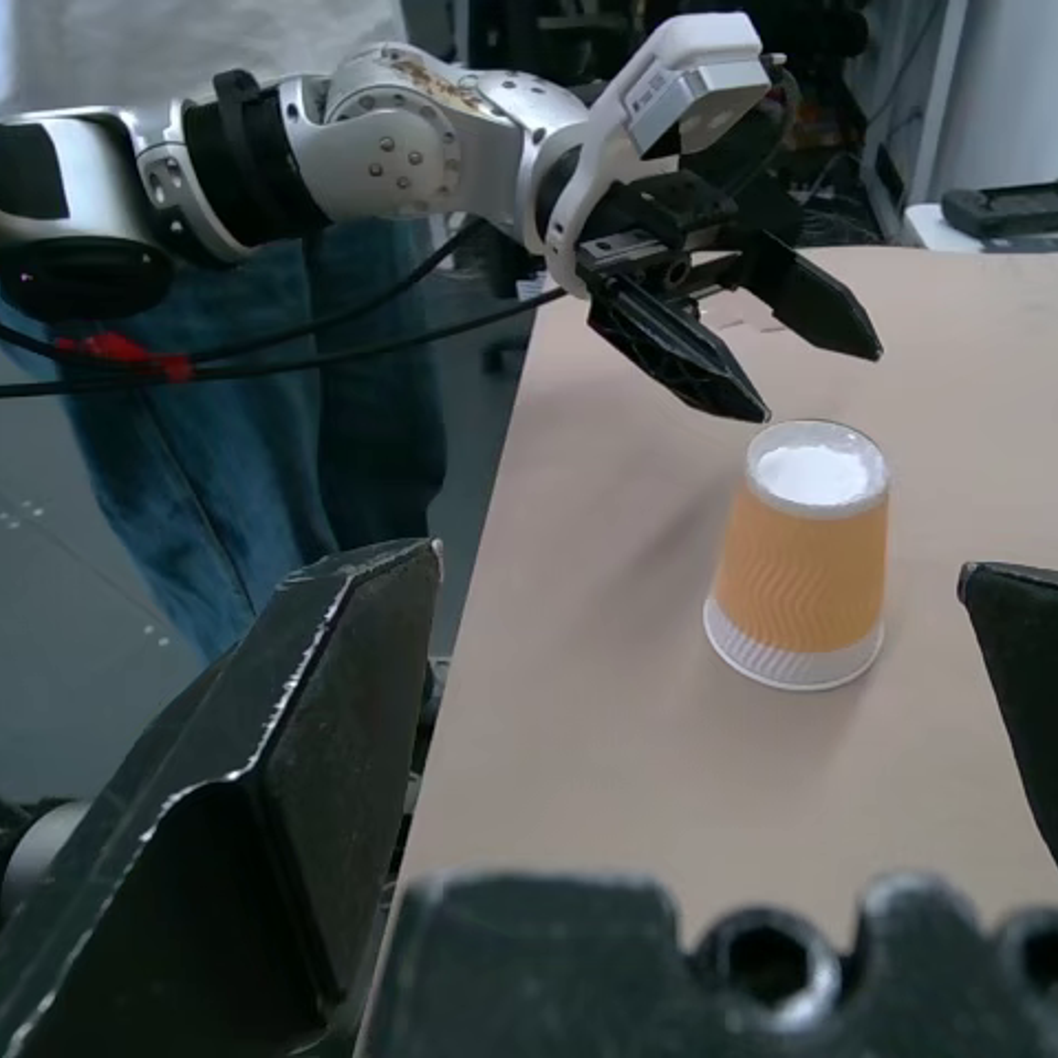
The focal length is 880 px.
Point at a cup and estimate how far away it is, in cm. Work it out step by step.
Position in the image: (794, 611)
Endpoints: (790, 688), (802, 421)
Span in pixels = √((802 - 790)² + (688 - 421)²) = 267 px
Real span ≈ 10.1 cm
Distance = focal length · real span / span in pixels = 880 · 10.1 / 267 = 33.3 cm
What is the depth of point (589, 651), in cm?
34.9
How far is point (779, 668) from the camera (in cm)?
33.3
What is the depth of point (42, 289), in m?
0.331
